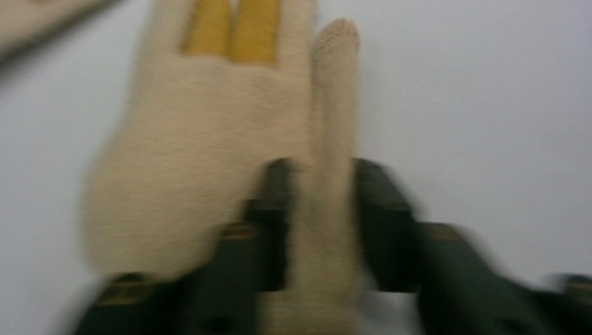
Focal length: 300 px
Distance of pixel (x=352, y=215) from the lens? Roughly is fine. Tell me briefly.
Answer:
Pixel (x=352, y=215) is at a depth of 9 centimetres.
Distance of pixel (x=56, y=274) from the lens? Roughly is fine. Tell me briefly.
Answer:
Pixel (x=56, y=274) is at a depth of 12 centimetres.
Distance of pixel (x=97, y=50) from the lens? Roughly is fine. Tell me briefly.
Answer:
Pixel (x=97, y=50) is at a depth of 15 centimetres.
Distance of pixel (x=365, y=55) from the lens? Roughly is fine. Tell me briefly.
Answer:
Pixel (x=365, y=55) is at a depth of 15 centimetres.
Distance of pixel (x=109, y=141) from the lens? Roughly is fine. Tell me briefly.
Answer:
Pixel (x=109, y=141) is at a depth of 11 centimetres.
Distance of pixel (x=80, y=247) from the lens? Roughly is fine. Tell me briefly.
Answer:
Pixel (x=80, y=247) is at a depth of 12 centimetres.
